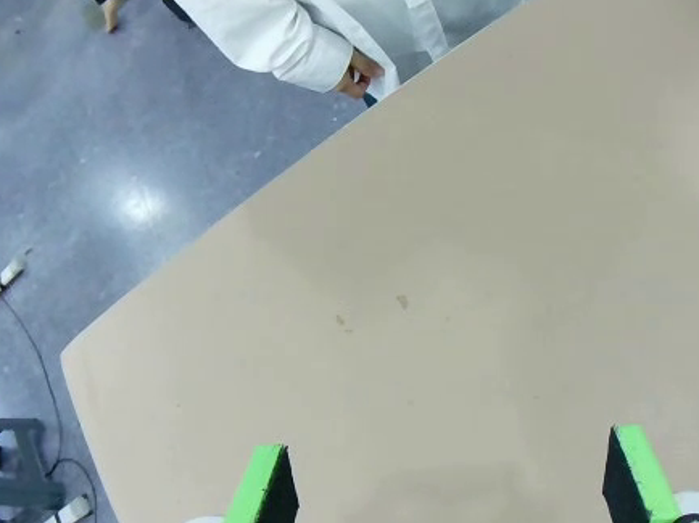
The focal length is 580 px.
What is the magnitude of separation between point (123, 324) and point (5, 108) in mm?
2329

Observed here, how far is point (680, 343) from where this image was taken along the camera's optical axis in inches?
15.96

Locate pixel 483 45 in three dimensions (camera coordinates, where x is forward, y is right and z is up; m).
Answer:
(0.548, 0.133, 0.218)

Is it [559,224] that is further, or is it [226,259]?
[226,259]

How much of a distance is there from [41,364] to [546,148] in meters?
1.84

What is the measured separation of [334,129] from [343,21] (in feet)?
3.28

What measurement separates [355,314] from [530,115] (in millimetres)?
244

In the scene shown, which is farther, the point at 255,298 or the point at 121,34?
the point at 121,34

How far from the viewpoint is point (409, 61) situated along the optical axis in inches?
29.07

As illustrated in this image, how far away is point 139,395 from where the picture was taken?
1.868 feet

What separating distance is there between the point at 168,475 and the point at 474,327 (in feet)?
1.08

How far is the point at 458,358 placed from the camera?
468 millimetres

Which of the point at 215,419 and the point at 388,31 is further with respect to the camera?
the point at 388,31

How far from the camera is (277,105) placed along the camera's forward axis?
1.74m

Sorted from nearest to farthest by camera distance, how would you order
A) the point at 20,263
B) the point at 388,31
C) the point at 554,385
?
the point at 554,385 → the point at 388,31 → the point at 20,263

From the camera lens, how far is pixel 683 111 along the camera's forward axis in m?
0.46

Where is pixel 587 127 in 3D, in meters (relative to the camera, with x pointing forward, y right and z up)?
(0.485, 0.213, 0.121)

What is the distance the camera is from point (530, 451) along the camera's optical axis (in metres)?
0.42

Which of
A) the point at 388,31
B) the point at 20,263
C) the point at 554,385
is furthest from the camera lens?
the point at 20,263

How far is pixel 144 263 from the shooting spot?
68.26 inches

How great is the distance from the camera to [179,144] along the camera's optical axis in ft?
6.00

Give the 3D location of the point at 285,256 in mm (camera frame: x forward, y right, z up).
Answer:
(554, -61, 5)

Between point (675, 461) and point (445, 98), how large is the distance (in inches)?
15.21
